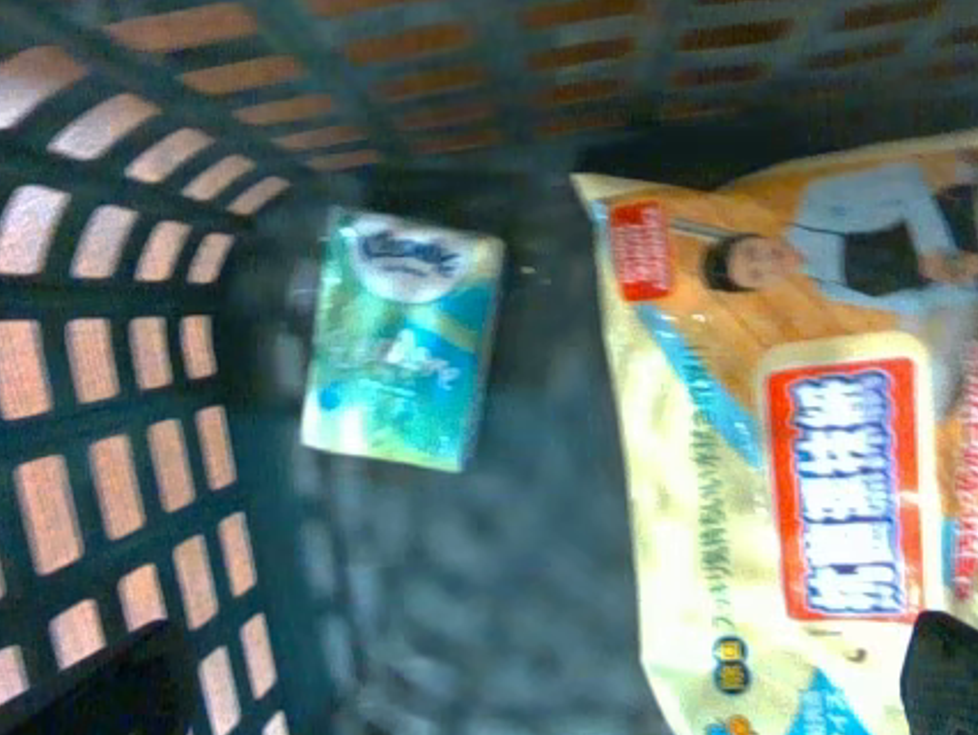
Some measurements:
best vertical move in the frame to get closer to the red label at 639,223: up
For the red label at 639,223 to get to the bag at 809,285, it must be dragged across the image to the right.
